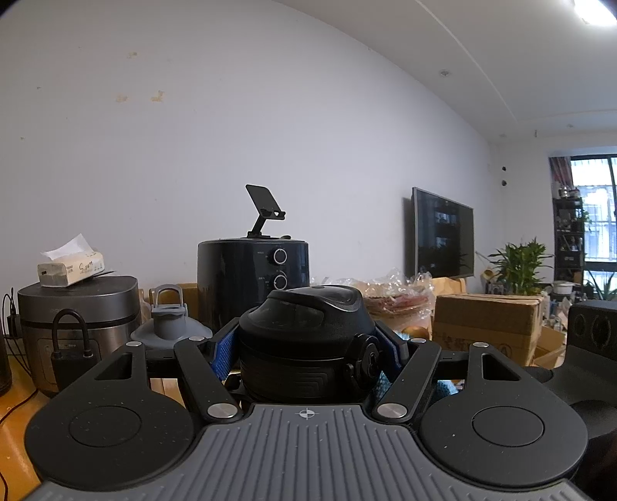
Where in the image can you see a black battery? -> not in this picture
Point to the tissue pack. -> (x=71, y=268)
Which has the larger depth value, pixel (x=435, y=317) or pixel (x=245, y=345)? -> pixel (x=435, y=317)
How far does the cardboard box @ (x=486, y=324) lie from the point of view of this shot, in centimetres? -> 48.9
